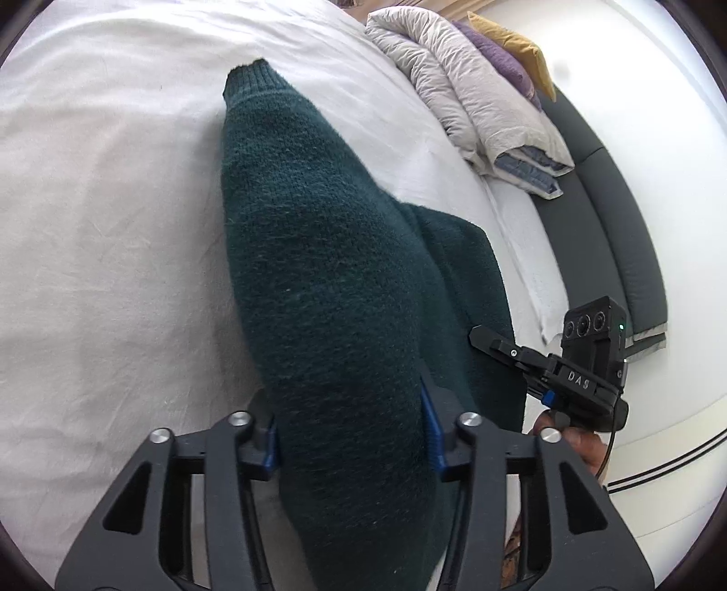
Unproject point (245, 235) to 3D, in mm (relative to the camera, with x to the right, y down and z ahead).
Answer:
(-41, -21, 97)

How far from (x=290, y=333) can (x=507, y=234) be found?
3.179ft

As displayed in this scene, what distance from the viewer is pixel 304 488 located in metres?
0.077

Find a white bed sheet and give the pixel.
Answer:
(114, 205)

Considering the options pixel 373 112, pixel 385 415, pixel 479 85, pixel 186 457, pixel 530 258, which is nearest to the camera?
pixel 186 457

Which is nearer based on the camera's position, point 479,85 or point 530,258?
point 479,85

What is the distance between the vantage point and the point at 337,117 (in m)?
0.268

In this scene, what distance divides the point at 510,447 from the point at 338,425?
0.181ft

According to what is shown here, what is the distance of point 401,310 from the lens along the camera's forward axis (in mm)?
103

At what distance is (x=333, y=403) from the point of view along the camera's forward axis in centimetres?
8.2

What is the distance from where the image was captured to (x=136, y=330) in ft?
0.287

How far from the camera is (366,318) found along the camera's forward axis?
92mm

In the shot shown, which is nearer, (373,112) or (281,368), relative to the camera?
(281,368)

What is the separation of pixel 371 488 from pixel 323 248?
8.4cm

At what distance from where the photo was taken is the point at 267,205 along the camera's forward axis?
0.098 m

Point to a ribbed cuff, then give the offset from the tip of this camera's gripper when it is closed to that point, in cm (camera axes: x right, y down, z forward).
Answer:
[248,80], offset (-7.1, -17.4, 0.5)

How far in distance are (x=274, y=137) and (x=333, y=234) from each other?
0.062 metres

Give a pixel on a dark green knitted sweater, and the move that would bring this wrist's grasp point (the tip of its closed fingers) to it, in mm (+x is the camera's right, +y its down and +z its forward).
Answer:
(318, 227), offset (-13, -58, -34)

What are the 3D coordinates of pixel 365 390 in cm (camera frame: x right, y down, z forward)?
(0.3, 3.1, 8.5)

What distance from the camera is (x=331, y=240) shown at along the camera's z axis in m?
0.097
